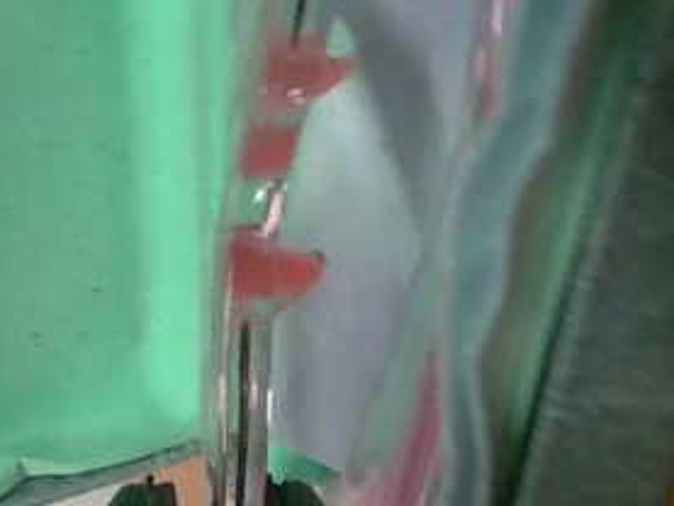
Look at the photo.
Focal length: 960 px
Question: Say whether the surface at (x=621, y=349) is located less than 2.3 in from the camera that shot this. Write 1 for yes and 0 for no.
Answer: 0

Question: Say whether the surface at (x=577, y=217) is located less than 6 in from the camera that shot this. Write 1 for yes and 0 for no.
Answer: 1

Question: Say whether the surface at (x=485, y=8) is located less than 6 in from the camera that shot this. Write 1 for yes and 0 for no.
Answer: 1

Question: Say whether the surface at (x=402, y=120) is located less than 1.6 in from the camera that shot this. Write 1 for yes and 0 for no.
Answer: 0

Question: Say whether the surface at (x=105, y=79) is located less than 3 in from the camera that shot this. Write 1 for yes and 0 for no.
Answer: 0

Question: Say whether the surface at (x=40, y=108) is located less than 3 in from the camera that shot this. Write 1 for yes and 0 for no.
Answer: 0

